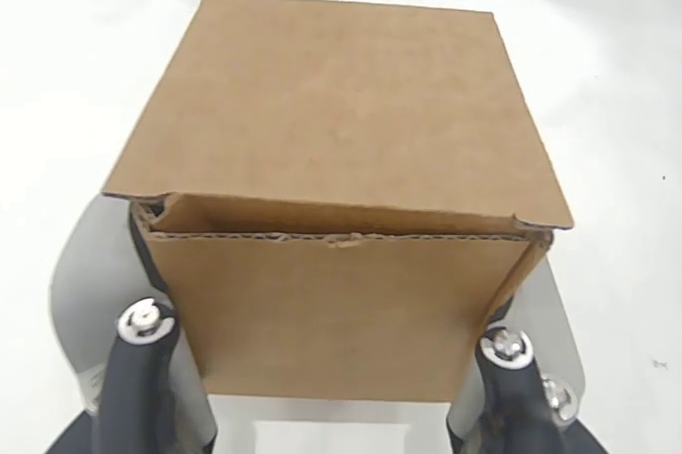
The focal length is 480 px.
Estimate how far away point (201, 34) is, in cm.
11.9
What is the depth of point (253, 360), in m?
0.122
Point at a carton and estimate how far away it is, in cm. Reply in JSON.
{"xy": [334, 131], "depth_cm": 9.9}
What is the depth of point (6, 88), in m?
0.242
